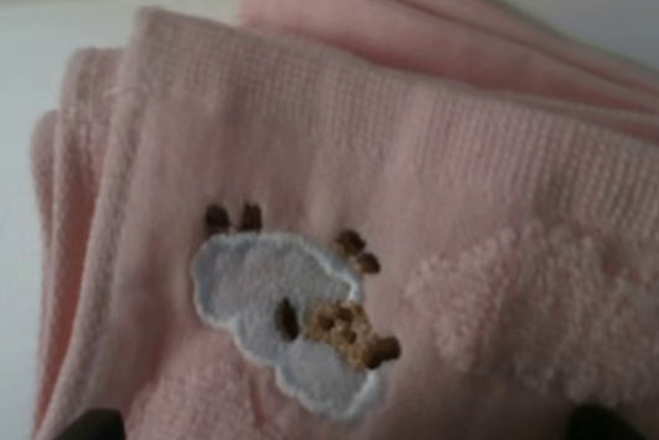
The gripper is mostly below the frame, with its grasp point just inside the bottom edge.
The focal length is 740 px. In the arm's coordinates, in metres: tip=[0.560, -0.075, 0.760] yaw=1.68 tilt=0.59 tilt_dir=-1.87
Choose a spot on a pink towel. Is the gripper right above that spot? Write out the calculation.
Pink towel: at (440, 191)
Where the gripper would land: (368, 417)
Gap right in the picture ≈ 0.009 m
Gap up in the picture ≈ 0.038 m
Picture right, in the arm's axes = (cos(yaw), sin(yaw)) = (cos(1.68), sin(1.68)) = (-0.109, 0.994)
Picture up, in the arm's axes = (-sin(yaw), cos(yaw)) = (-0.994, -0.109)
Move = gap right × picture right + gap up × picture up = 0.009 × (-0.109, 0.994) + 0.038 × (-0.994, -0.109) = (-0.039, 0.005) m
Target = tip + move = (0.560, -0.075) + (-0.039, 0.005) = (0.521, -0.070) m
Distance to move = √((-0.039)² + 0.005²) = 0.039 m
Lined up (within 0.02 m)? 0.039 ≥ 0.02, so no
